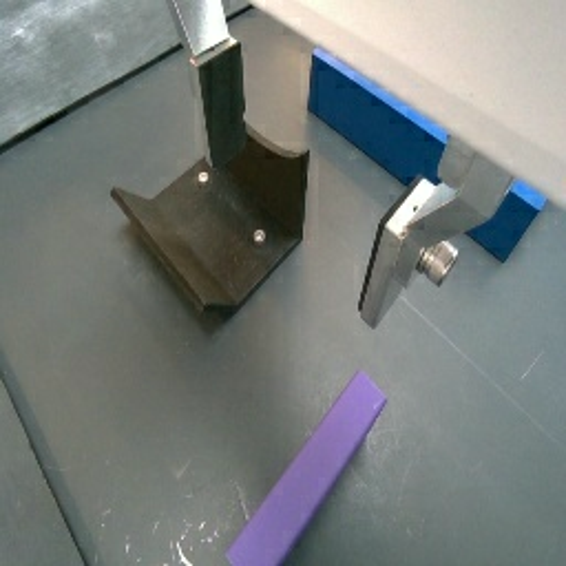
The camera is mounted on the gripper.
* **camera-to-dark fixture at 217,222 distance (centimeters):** 30.3
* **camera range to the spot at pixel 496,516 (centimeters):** 21.2
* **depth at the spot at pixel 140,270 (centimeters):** 28.9
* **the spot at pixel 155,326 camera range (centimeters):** 26.6
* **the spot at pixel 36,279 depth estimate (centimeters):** 28.4
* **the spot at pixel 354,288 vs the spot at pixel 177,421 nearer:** spot at pixel 177,421
